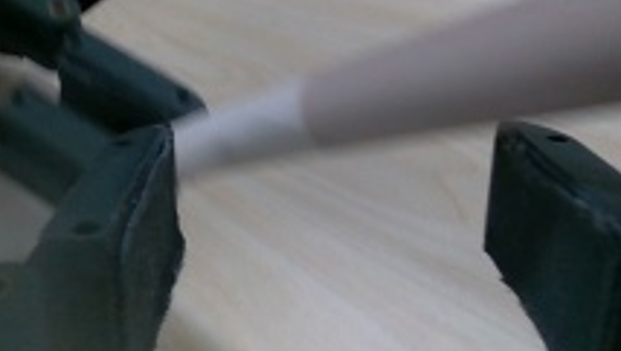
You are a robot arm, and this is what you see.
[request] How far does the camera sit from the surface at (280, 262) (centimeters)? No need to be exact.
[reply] Its depth is about 24 centimeters.
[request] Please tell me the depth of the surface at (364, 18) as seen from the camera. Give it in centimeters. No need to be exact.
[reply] Depth: 34 centimeters.
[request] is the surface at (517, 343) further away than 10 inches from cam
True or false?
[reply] false
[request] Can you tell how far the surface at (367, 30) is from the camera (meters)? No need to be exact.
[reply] Somewhere near 0.34 meters.
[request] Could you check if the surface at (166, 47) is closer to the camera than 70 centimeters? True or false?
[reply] true
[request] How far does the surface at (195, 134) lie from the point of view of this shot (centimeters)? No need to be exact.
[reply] Estimated at 14 centimeters.
